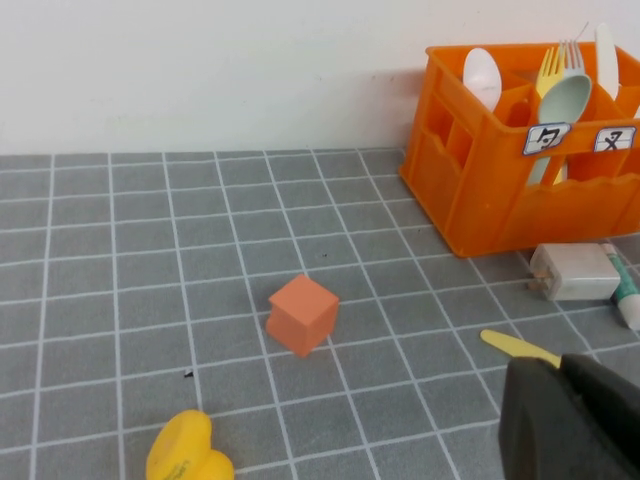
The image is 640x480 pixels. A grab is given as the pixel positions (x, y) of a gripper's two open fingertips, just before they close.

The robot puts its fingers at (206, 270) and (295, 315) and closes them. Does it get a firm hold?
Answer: No

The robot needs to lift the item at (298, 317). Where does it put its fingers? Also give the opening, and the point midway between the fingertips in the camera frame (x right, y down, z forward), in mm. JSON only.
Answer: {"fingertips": [[259, 301], [344, 349]], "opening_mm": 78, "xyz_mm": [-13, 58, 460]}

